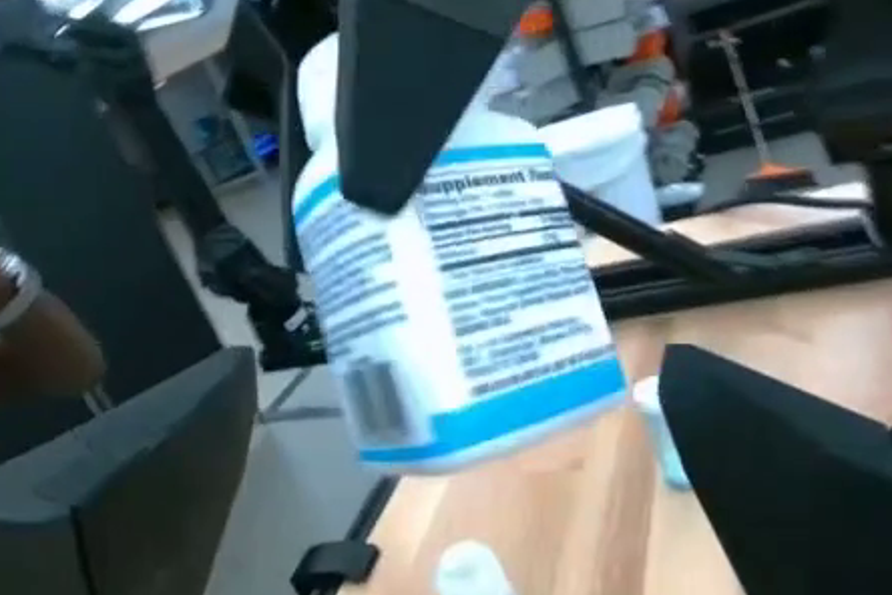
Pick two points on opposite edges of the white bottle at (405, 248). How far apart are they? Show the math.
Actual size ~ 5.0 cm
Edges: (314, 279), (564, 196)
Size in the image = sqrt((564 - 314)**2 + (279 - 196)**2) = 263 px
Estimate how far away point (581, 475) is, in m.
0.41
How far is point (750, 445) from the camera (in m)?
0.08
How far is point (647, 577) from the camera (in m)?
0.32
